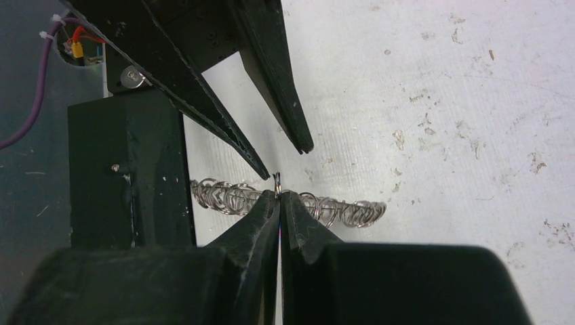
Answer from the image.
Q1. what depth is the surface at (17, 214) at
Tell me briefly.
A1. Approximately 32.6 centimetres.

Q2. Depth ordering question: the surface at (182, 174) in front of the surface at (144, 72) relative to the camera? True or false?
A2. false

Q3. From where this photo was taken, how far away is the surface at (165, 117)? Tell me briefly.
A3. Depth: 33.3 centimetres.

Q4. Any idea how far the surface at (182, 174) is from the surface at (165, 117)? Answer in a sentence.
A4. It comes to 7.0 centimetres.

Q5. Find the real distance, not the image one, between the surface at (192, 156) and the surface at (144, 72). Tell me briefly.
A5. About 21.2 centimetres.

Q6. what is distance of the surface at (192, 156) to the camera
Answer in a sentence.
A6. I'd say 32.3 centimetres.

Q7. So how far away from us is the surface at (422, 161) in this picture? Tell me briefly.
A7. 29.9 centimetres.

